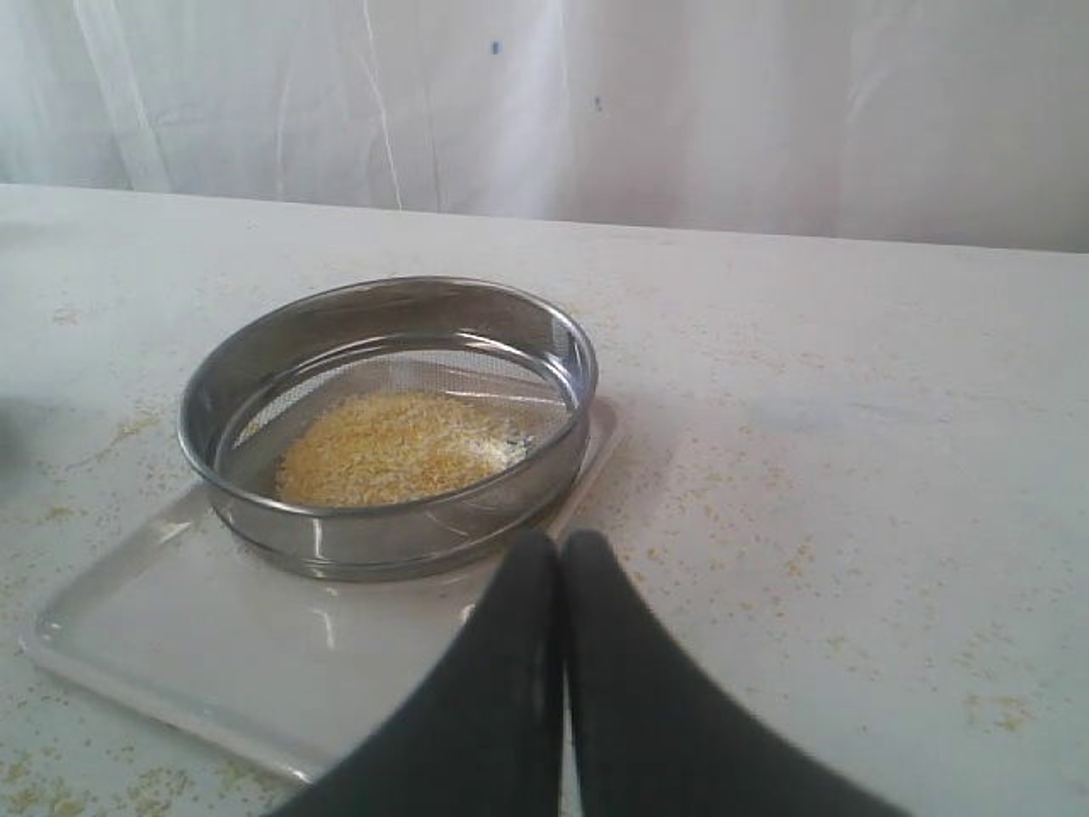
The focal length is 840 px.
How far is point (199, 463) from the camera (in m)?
0.375
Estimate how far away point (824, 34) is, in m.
0.644
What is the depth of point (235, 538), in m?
0.405
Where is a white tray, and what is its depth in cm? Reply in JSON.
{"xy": [266, 662], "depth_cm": 33.8}
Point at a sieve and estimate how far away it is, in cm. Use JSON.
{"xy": [494, 348], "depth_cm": 50.5}
